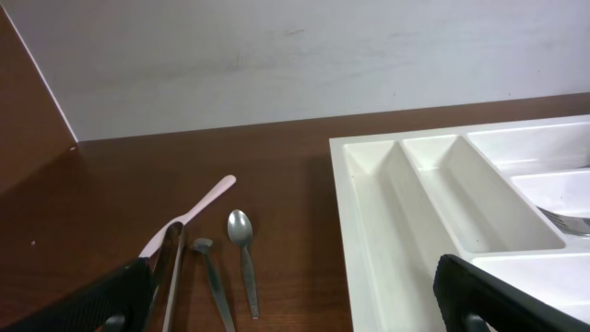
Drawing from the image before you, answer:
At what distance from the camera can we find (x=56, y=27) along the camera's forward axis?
549 mm

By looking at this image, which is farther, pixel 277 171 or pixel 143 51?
pixel 143 51

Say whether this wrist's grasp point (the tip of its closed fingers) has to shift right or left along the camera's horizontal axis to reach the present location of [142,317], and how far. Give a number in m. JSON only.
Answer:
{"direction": "left", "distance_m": 0.046}

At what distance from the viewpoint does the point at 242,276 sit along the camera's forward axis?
30.2cm

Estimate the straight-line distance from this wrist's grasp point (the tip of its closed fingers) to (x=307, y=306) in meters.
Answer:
0.19

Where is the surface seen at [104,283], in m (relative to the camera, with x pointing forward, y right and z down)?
(0.074, -0.048, 0.029)

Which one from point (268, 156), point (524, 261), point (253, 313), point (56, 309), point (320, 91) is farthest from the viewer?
point (320, 91)

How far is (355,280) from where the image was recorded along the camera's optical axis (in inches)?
8.64

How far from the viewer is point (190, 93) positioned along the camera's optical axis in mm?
601

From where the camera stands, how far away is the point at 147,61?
0.57 meters

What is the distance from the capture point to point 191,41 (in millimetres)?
549

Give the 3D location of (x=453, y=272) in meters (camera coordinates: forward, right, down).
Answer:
(0.086, 0.045, 0.030)

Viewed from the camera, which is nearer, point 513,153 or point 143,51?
point 513,153

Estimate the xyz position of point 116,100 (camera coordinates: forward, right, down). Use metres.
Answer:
(0.617, -0.373, -0.137)

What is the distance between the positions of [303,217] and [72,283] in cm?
26.4

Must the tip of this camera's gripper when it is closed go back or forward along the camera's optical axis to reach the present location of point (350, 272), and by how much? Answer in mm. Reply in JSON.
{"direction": "forward", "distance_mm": 130}

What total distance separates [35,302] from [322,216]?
12.43 inches

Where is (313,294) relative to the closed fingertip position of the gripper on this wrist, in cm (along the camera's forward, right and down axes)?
(18.0, 1.7, 8.4)

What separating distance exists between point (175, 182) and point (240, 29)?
29.1cm

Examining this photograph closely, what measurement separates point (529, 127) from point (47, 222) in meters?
0.67

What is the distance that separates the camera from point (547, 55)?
20.76 inches

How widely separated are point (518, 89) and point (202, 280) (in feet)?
2.08

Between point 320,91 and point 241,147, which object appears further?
point 320,91

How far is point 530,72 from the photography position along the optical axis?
54.4 centimetres

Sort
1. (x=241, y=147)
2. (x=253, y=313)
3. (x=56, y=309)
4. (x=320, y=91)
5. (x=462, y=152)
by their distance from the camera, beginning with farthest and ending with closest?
(x=320, y=91) → (x=241, y=147) → (x=462, y=152) → (x=253, y=313) → (x=56, y=309)

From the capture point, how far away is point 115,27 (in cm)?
54.3

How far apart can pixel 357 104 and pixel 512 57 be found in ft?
0.93
